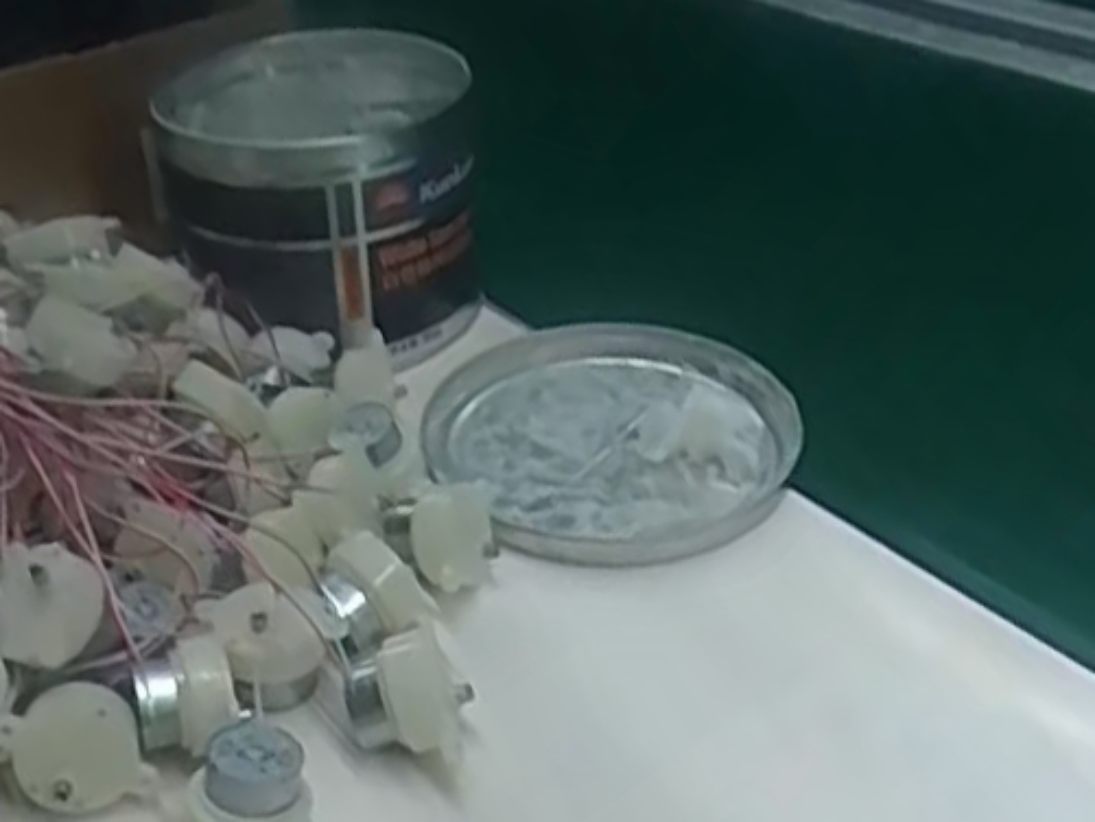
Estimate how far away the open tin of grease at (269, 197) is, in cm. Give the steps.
Edges: (395, 31), (397, 368)
True size ≈ 14.3 cm
Size in pixels = √((397 - 395)² + (368 - 31)²) = 337 px
Focal length ≈ 1300 px
Depth = focal length × true size / size in pixels = 1300 × 14.3 / 337 = 55.2 cm
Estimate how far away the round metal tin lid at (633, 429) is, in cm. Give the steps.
Edges: (421, 443), (803, 443)
True size ≈ 13.8 cm
Size in pixels = 803 - 421 = 382 px
Depth = focal length × true size / size in pixels = 1300 × 13.8 / 382 = 47.0 cm
